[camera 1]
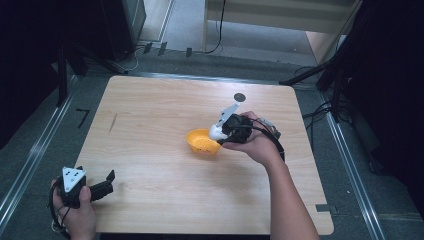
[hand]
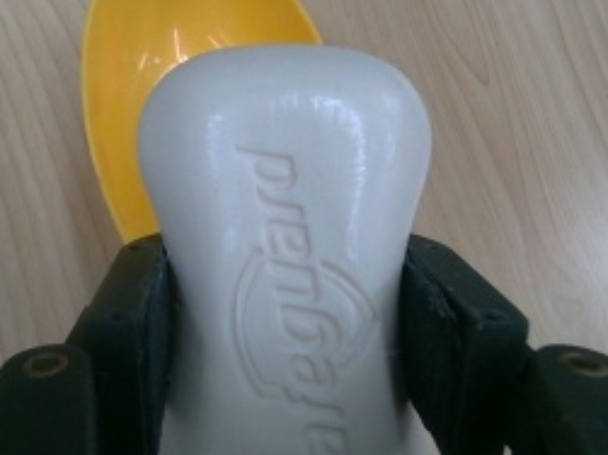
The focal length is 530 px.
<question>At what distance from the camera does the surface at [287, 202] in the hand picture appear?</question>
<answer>73 millimetres</answer>
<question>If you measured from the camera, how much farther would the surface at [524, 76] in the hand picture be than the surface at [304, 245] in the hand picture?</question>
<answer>189 millimetres</answer>
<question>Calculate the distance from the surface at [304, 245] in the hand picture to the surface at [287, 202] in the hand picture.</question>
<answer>6 millimetres</answer>
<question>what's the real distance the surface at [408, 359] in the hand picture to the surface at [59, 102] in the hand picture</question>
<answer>170 millimetres</answer>
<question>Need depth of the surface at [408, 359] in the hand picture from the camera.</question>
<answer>83 millimetres</answer>
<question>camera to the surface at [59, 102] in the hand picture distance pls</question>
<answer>193 millimetres</answer>
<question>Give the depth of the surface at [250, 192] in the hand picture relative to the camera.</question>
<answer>72 millimetres</answer>
